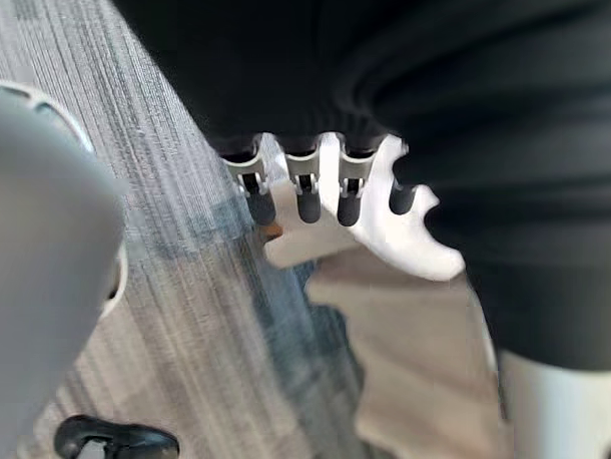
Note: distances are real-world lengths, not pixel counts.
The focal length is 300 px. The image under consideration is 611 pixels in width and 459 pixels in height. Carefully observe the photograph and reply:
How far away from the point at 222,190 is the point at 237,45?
623mm

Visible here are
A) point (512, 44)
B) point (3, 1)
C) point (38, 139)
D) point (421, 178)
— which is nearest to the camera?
point (512, 44)

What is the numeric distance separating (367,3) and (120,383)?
0.708 metres

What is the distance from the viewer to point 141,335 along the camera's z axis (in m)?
0.585

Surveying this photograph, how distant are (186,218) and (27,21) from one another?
396mm

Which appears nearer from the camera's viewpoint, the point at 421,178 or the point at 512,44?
the point at 512,44

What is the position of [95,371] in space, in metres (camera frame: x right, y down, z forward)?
(-0.377, 0.255, 0.551)

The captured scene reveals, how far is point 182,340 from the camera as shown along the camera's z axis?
0.622 metres

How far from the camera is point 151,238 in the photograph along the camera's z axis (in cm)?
59.0

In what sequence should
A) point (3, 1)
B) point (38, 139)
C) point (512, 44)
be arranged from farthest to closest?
point (3, 1) → point (38, 139) → point (512, 44)

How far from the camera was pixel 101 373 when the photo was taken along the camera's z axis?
556 millimetres

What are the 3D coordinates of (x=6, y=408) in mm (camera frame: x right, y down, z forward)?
(-157, 94, 158)

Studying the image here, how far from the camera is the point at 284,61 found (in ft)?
0.221

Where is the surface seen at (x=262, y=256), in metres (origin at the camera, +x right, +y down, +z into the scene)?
(-0.100, 0.063, 0.712)

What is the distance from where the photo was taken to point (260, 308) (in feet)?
2.340

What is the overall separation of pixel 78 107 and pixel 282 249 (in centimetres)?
42.8

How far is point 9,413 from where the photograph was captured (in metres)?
0.160

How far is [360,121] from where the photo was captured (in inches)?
3.33

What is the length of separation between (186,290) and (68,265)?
0.470 m

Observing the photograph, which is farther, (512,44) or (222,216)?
(222,216)

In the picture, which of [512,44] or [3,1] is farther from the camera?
[3,1]

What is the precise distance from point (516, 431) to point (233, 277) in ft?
2.082

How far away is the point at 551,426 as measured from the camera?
0.075 meters
